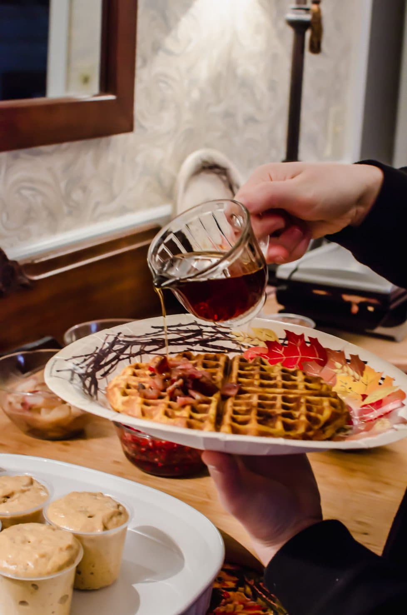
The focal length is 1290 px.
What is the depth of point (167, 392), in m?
1.01
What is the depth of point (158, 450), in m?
1.20
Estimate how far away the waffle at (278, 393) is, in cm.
104.2
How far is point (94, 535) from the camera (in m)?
1.03
